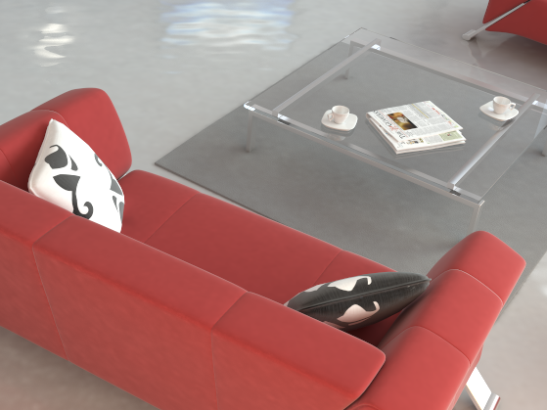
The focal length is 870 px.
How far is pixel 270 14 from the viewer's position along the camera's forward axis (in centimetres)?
552

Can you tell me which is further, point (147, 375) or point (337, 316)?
point (147, 375)

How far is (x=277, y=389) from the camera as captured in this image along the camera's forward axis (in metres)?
2.21

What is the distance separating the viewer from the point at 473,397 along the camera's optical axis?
2968 mm

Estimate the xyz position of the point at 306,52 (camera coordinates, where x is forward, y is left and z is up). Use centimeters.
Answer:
(513, -19, 89)

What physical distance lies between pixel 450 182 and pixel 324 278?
0.97m

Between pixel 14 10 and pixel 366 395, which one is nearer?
pixel 366 395

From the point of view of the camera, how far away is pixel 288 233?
10.1 ft

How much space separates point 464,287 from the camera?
2469 millimetres

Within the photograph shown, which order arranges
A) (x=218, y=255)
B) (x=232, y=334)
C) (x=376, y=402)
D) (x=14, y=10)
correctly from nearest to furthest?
(x=376, y=402)
(x=232, y=334)
(x=218, y=255)
(x=14, y=10)

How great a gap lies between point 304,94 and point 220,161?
51 centimetres

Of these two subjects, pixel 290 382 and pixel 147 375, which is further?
pixel 147 375

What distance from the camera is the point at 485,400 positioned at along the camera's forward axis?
118 inches

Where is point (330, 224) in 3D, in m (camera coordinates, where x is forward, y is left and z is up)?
(3.79, -0.25, -0.09)

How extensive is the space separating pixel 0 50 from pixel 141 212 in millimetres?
2222

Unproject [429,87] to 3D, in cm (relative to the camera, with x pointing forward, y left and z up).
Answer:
(428, -75, 57)

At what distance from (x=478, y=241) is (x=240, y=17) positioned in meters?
3.17

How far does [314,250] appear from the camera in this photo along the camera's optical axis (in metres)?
3.02

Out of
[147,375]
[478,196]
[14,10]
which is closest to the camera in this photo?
[147,375]

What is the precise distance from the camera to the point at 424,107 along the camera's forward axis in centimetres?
405

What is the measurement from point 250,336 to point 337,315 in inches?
12.0

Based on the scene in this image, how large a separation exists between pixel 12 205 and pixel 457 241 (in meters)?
2.00

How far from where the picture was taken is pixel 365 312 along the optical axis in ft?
7.91
